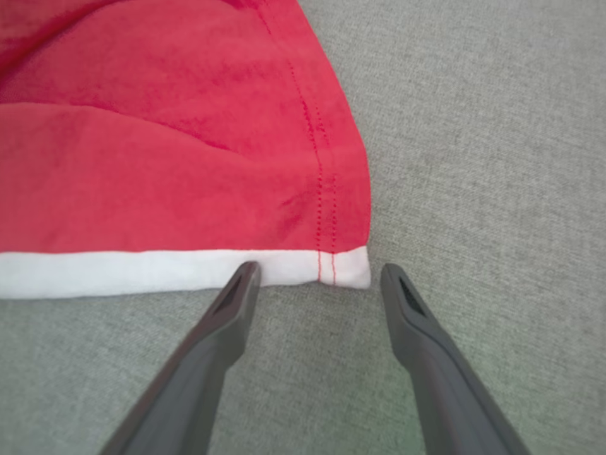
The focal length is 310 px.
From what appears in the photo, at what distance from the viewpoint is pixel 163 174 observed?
10.9 cm

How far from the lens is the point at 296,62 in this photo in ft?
0.41

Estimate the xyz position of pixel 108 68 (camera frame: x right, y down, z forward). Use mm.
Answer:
(-77, -63, 126)

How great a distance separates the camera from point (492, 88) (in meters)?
0.13

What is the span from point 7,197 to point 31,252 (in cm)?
2.2

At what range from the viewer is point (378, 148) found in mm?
121

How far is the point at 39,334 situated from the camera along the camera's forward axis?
0.372 ft

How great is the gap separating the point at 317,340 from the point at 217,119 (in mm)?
88

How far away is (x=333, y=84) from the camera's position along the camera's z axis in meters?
0.12

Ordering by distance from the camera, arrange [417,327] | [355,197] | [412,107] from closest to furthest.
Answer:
[417,327] → [355,197] → [412,107]

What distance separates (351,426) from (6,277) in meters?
0.13

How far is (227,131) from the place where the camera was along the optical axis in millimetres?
119

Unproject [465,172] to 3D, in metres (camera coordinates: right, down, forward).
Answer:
(0.062, -0.021, 0.115)

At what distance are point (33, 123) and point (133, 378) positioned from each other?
9.6cm

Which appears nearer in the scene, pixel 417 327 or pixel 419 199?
pixel 417 327

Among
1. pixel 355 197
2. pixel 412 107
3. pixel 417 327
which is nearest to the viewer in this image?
pixel 417 327

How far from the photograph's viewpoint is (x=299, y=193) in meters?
0.10

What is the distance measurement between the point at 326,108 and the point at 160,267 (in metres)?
0.08

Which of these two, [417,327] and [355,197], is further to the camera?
[355,197]

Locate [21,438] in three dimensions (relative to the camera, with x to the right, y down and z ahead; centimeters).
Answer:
(-9.3, 7.0, 10.3)

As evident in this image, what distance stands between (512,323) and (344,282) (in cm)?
5.7

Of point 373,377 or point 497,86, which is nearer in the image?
point 373,377

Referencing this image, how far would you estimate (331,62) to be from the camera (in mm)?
138
